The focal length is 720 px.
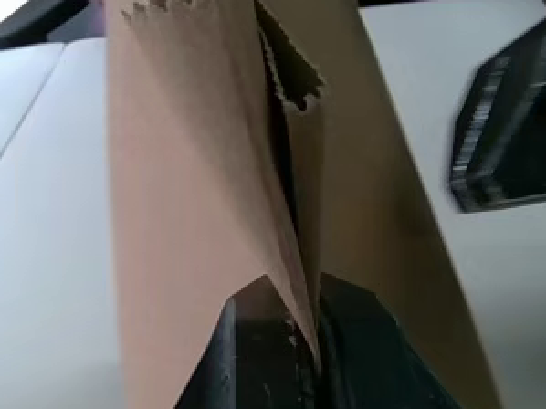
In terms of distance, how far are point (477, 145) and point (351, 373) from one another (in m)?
0.06

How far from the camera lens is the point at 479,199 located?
0.365 ft

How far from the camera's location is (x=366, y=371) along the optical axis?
0.225ft

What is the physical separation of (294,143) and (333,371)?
2.3 cm

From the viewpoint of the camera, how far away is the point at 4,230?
1.316ft

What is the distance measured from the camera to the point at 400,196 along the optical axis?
0.443 feet

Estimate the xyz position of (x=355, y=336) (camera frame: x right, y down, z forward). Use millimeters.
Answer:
(8, 13, 72)

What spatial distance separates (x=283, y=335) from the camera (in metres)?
0.07

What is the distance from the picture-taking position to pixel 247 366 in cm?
6.8

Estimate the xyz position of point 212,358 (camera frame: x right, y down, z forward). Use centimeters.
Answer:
(-0.6, 1.5, 7.0)

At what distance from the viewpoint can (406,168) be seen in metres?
0.14

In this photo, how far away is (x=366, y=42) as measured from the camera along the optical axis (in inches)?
5.68

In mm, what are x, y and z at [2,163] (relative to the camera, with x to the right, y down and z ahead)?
(-179, -27, 470)

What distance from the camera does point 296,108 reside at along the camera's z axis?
2.92 inches
